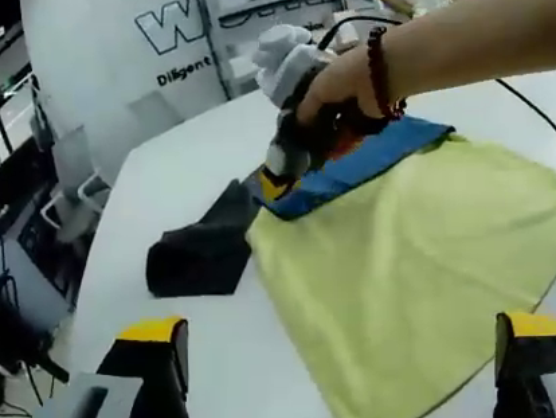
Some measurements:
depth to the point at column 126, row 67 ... 2.07m.
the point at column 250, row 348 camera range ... 0.23m.
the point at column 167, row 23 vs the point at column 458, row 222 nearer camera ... The point at column 458, row 222.
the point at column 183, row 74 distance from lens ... 2.34m.
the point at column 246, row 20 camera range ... 2.30m.
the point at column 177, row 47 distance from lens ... 2.21m.
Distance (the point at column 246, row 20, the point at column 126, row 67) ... 1.20m.
